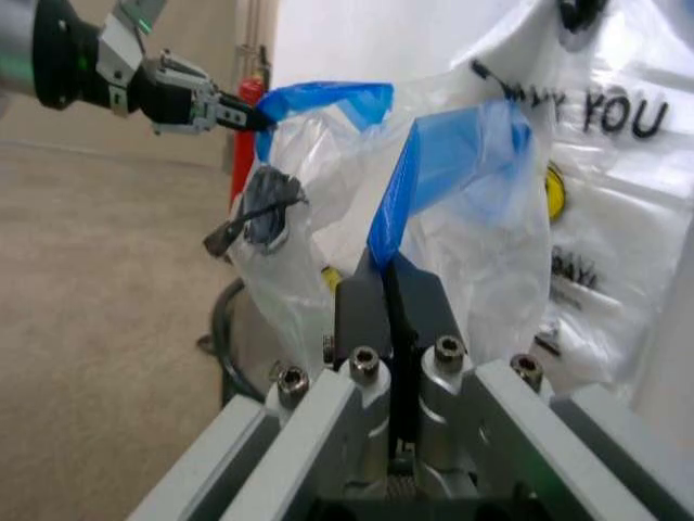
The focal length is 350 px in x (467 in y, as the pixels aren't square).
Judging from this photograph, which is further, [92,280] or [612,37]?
[92,280]

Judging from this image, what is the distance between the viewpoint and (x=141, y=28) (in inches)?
11.53

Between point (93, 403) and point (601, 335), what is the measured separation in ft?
2.280

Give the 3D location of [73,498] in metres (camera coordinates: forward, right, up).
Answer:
(0.414, -0.321, -0.208)

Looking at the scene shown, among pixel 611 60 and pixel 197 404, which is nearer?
pixel 611 60

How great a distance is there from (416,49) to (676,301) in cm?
47.2

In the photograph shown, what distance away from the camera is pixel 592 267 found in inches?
15.93

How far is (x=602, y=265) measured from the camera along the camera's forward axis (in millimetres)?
396

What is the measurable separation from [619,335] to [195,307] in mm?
796

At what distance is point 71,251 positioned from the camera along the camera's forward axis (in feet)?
2.947

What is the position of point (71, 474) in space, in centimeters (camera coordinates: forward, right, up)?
(43.6, -34.1, -19.7)

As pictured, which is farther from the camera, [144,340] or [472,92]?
[144,340]

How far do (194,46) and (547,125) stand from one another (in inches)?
77.07

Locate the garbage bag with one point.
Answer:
(457,164)

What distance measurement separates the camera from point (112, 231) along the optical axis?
3.497ft

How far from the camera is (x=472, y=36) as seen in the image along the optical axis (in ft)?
1.824

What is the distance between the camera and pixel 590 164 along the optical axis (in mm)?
411

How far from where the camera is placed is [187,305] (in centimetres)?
83.2
